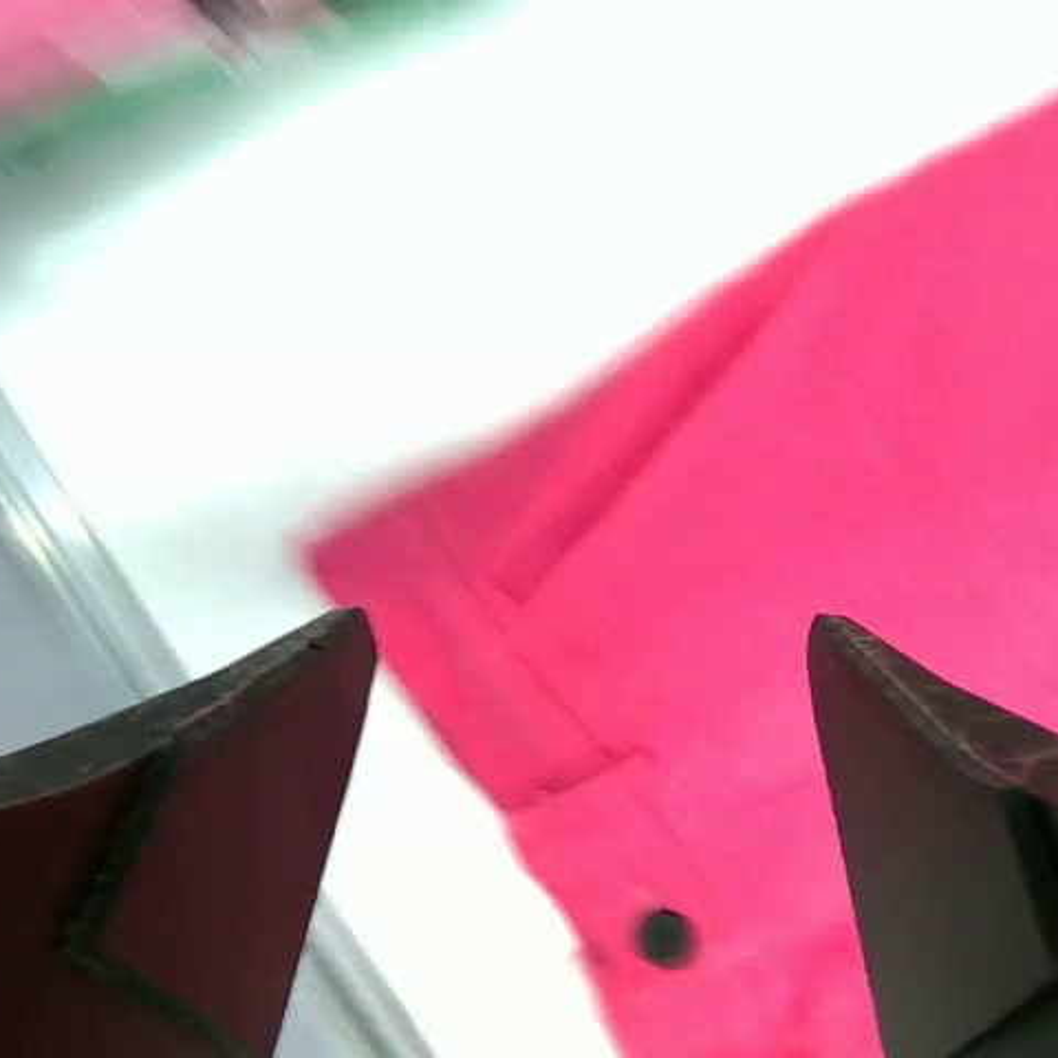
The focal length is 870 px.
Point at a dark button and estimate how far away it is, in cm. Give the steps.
Pixel: (671, 937)
Edge pixels: (635, 938), (695, 938)
Apparent size = 695 − 635 = 60 px
True size ≈ 2.1 cm
Distance = focal length × true size ÷ apparent size = 870 × 2.1 ÷ 60 = 30.4 cm
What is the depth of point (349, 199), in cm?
24.4
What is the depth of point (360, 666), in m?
0.143
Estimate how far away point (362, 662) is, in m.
0.144
